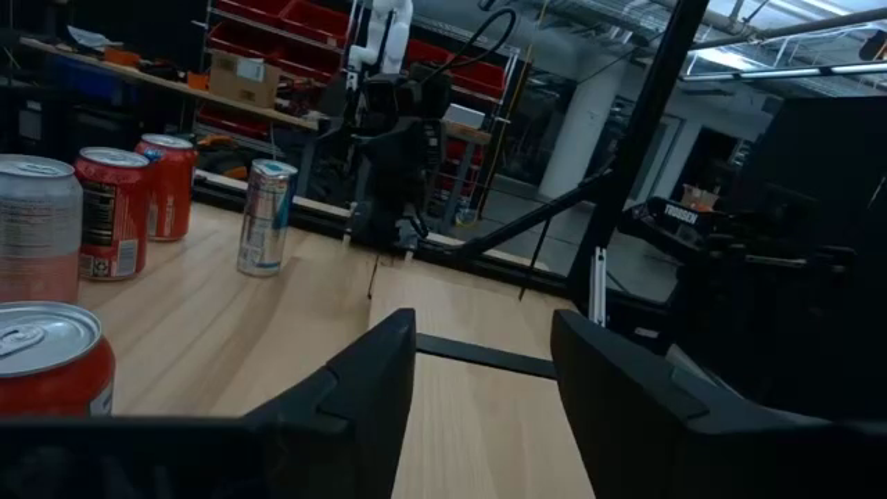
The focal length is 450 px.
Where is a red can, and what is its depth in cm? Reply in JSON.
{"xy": [112, 171], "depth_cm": 41.4}
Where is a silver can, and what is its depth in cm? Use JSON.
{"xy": [272, 175], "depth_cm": 51.6}
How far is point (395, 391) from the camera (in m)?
0.08
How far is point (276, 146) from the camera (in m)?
3.36
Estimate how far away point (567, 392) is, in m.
0.10
